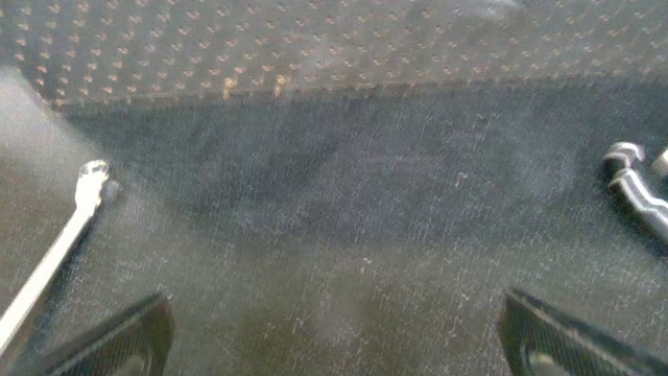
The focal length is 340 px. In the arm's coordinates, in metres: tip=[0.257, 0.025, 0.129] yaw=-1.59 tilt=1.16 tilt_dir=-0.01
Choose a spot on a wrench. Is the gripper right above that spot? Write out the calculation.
Wrench: pixel (94, 171)
Where the gripper would land: below the picture
Gap right in the picture ≈ -0.233 m
Gap up in the picture ≈ 0.166 m
Picture right, in the arm's axes = (cos(yaw), sin(yaw)) = (cos(-1.59), sin(-1.59)) = (-0.019, -1.000)
Picture up, in the arm's axes = (-sin(yaw), cos(yaw)) = (1.000, -0.019)
Move = gap right × picture right + gap up × picture up = -0.233 × (-0.019, -1.000) + 0.166 × (1.000, -0.019) = (0.170, 0.230) m
New position = tip + move = (0.257, 0.025) + (0.170, 0.230) = (0.427, 0.255) m
Length of the move = √(0.170² + 0.230²) = 0.286 m
Lined up (within 0.02 m)? 0.286 ≥ 0.02, so no
